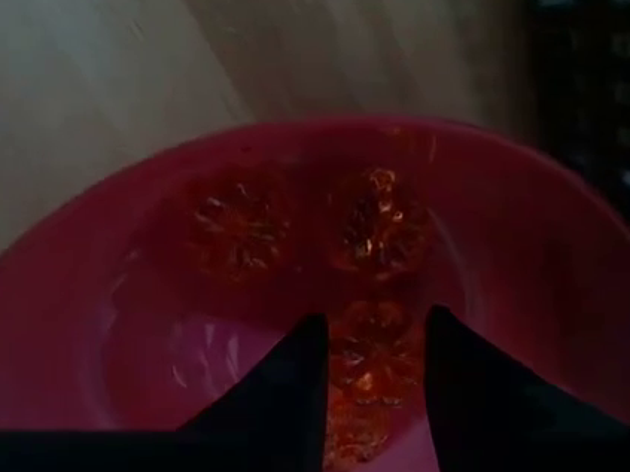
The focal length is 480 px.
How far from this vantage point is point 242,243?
9.5 centimetres

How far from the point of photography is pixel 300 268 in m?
0.099

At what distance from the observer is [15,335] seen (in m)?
0.092

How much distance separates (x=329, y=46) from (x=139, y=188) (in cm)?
4.4

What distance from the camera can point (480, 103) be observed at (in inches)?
4.01

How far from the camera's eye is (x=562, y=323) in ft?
0.342

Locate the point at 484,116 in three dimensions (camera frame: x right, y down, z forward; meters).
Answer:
(0.036, -0.025, 0.103)

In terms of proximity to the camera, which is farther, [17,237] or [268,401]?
[17,237]

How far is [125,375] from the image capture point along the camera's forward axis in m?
0.102

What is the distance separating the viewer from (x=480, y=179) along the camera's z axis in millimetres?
98

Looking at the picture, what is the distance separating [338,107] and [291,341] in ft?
0.150

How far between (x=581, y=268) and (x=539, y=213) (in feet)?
0.047

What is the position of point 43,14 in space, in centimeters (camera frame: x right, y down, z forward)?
(-4.5, -3.7, 8.1)

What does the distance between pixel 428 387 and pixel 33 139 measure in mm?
87

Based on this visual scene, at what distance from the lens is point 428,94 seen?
0.325ft

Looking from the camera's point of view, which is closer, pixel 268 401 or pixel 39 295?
pixel 268 401

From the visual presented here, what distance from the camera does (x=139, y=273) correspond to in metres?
0.095

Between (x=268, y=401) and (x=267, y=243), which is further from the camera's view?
(x=267, y=243)

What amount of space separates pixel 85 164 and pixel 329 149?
4.5 cm

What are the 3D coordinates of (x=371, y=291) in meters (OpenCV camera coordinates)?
(0.012, 0.012, 0.102)

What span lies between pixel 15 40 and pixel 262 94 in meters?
0.042
